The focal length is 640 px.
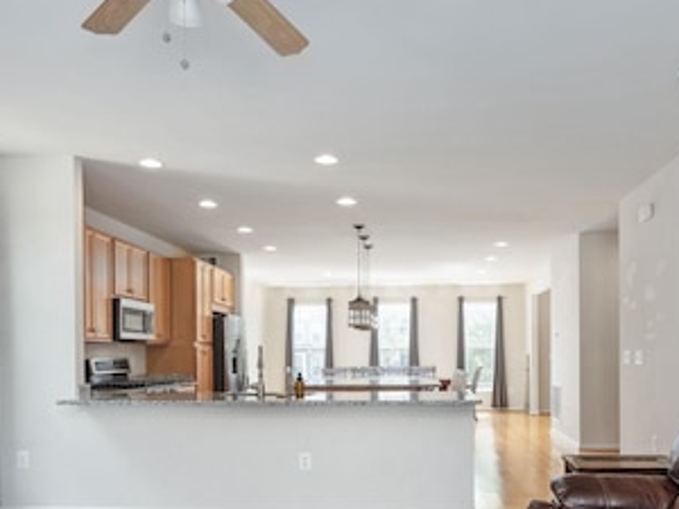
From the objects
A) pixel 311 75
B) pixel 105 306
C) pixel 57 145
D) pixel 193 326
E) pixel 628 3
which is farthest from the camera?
pixel 193 326

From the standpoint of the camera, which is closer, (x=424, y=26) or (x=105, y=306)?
(x=424, y=26)

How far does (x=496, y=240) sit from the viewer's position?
25.7 feet

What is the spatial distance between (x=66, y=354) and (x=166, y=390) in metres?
2.00

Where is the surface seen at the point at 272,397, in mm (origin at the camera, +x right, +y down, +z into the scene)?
(-505, 1099, 4760)

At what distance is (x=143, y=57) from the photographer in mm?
3130

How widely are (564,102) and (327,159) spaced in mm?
1670

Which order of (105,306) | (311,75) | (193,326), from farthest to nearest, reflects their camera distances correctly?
1. (193,326)
2. (105,306)
3. (311,75)

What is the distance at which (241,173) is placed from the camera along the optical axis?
16.3 feet

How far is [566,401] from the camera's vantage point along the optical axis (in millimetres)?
7705

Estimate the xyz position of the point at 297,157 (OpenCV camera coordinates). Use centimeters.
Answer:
(-29, -65, 460)

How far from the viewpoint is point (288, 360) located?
40.8ft

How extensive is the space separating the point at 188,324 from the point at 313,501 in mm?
3291

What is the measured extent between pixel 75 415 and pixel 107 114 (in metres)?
2.17

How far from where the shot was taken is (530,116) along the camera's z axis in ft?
12.5

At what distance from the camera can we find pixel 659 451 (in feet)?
15.0

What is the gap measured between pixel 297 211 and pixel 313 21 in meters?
3.52

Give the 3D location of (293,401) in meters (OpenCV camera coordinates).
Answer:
(-0.33, 1.06, 4.45)

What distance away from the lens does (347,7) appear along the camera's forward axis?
2698 millimetres

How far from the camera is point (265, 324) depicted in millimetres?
12719

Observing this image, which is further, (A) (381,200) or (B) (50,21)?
(A) (381,200)

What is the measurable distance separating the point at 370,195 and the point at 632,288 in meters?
2.32

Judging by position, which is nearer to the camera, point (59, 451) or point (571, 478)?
point (571, 478)
